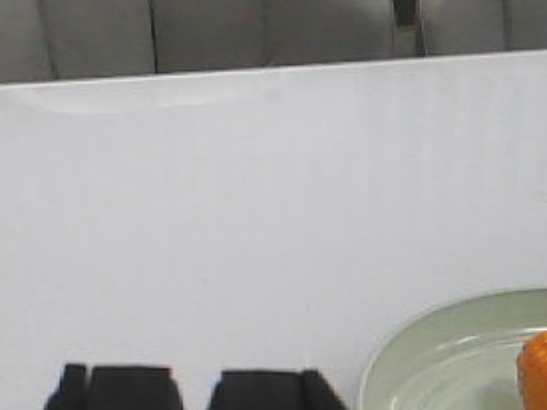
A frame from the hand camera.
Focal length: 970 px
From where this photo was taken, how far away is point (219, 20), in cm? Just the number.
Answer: 111.4
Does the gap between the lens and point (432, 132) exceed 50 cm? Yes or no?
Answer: yes
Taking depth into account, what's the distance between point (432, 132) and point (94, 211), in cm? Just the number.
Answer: 25.8
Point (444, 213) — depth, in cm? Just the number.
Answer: 58.9
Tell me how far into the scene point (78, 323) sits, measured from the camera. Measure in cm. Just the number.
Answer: 48.1
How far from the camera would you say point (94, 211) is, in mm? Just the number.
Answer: 600
